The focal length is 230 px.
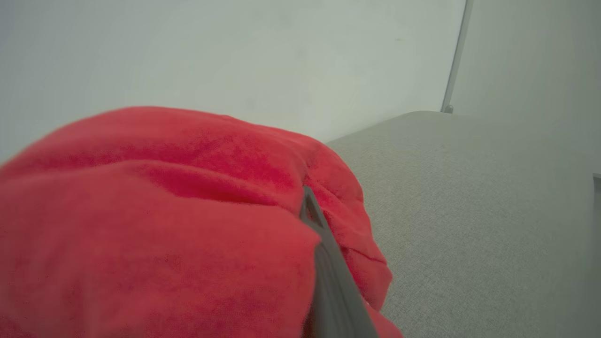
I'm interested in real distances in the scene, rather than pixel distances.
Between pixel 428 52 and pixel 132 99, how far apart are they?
0.763m

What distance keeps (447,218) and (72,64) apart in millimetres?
547

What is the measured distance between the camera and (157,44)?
0.331 m

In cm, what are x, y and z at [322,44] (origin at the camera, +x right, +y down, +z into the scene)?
(4.5, -29.4, 47.1)

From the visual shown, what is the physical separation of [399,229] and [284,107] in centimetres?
34.2

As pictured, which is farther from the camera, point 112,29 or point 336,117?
point 336,117

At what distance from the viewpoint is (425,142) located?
0.513 metres

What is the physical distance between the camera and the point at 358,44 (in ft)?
1.684

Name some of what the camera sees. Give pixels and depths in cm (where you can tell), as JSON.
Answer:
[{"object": "red clothing", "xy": [165, 211]}, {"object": "seat", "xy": [469, 211], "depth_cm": 31.9}]

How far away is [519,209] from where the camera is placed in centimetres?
31.9

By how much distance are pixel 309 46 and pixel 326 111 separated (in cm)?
14.6

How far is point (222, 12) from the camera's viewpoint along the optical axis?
0.355m

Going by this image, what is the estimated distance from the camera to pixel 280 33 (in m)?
0.418

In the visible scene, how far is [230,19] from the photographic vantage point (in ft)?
1.199

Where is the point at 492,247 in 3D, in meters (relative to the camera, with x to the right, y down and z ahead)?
(0.230, 0.074, 0.266)

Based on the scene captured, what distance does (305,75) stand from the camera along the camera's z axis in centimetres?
48.3

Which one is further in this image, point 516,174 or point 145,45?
point 516,174

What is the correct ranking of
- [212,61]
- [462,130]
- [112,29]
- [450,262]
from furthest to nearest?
[462,130], [212,61], [112,29], [450,262]
